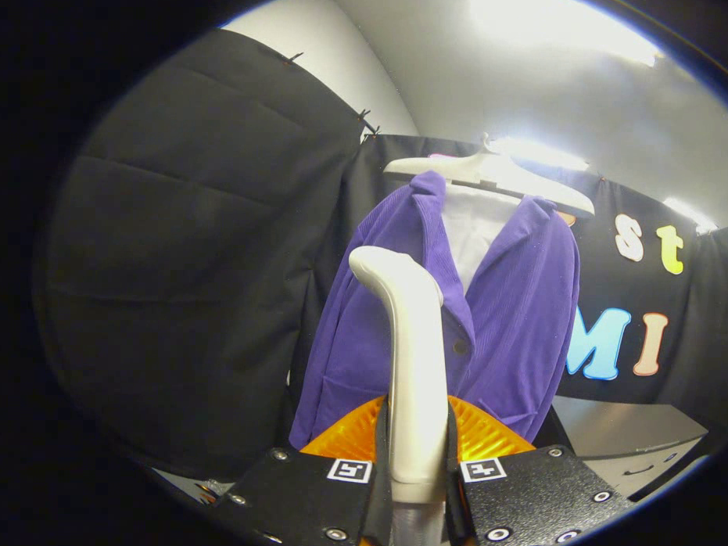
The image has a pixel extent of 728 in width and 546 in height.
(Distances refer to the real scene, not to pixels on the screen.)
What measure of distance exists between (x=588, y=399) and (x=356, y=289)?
2.974ft

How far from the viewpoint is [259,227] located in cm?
83.3

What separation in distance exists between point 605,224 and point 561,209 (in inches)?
28.27

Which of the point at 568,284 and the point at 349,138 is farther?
the point at 349,138

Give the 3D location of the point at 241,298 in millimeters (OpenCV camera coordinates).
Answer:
(-426, 91, 807)

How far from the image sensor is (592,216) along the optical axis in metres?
0.300

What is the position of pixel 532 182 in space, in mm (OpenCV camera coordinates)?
(272, -183, 340)

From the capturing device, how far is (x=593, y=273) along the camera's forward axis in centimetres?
64.8

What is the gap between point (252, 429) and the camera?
759 millimetres

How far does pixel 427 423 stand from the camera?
88mm

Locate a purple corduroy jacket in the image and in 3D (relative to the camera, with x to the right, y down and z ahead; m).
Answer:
[514, 323], at (0.185, 0.072, 0.275)

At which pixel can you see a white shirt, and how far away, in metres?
(473, 229), 0.350 metres

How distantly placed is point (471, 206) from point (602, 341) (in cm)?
76.9

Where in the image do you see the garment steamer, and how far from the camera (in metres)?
[412,362], 0.113 metres

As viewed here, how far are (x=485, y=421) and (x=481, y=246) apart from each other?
301mm

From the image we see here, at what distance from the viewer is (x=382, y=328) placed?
0.346m

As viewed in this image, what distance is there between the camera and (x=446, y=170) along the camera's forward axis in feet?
1.342

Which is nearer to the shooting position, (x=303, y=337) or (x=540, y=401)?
(x=540, y=401)

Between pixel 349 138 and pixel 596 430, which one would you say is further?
pixel 349 138

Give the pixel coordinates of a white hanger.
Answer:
(489, 178)

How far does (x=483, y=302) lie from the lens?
11.79 inches
